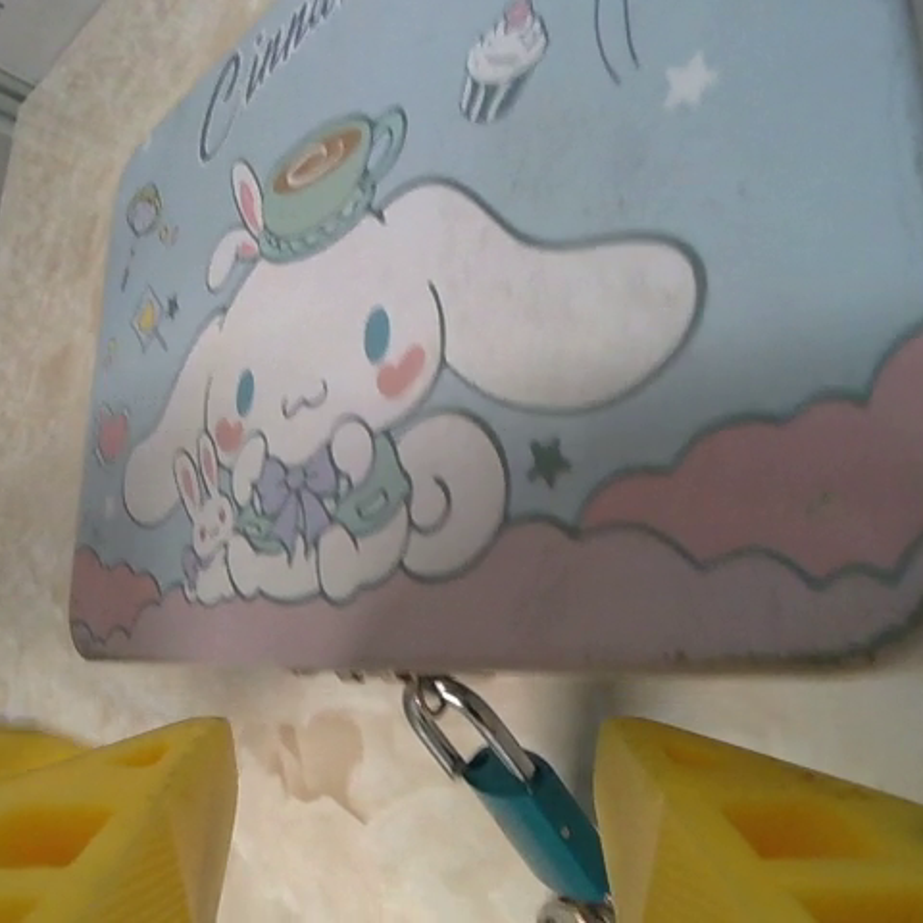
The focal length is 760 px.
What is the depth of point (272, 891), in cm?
22.1
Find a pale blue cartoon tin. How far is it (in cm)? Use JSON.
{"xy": [604, 289], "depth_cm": 8.1}
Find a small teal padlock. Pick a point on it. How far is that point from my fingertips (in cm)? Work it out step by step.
Where the fingertips would meet: at (417, 755), depth ≈ 9.3 cm
Small teal padlock: at (543, 816), depth ≈ 13.1 cm
Forward = object depth - fingertip depth = 13.1 - 9.3 = 3.8 cm
Right of the fingertips ≈ 2.2 cm
Down from the fingertips ≈ 2.5 cm
Distance = sqrt(forward^2 + right^2 + down^2) = sqrt(3.8^2 + 2.2^2 + 2.5^2) = 5.1 cm
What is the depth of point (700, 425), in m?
0.071
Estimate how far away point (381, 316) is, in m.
0.106
